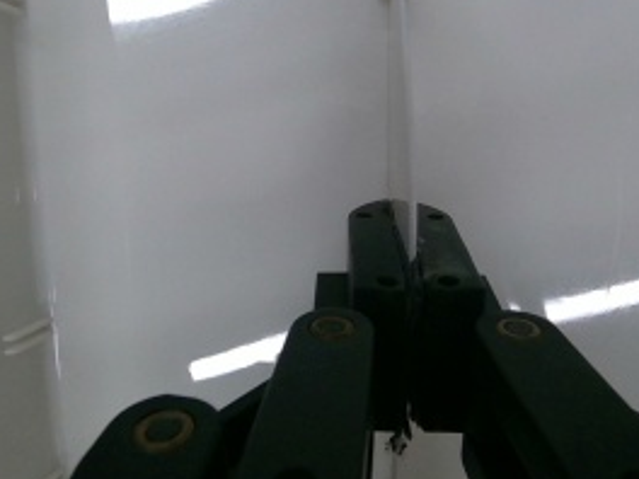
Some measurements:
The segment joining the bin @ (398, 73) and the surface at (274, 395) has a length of 11.3 cm.
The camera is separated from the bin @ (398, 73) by 14.9 cm.
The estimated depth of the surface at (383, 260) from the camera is 9.1 cm.
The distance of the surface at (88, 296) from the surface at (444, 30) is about 14.2 cm.
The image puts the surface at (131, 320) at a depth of 18.1 cm.
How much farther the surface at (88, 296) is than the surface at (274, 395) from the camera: 12.1 cm.
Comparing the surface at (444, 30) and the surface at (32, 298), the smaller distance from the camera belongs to the surface at (444, 30).
